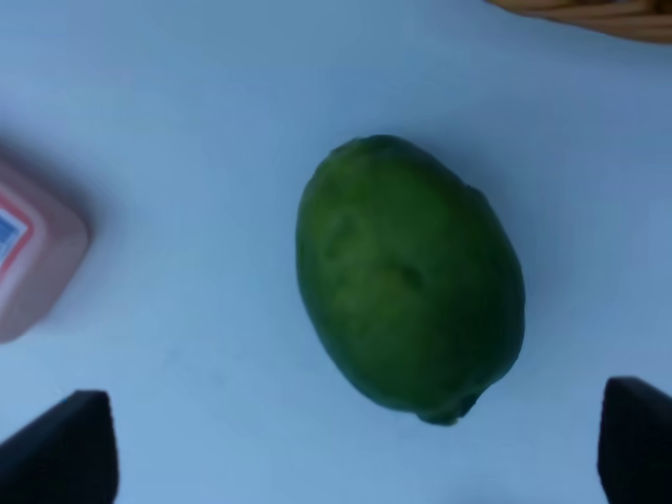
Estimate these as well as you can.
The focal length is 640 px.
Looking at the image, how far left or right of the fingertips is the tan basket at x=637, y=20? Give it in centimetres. Should be 8 centimetres right.
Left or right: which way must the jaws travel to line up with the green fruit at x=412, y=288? Right, as far as I can tell.
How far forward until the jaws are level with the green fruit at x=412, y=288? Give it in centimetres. 5 centimetres ahead.
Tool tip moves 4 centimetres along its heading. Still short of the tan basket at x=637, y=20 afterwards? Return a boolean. true
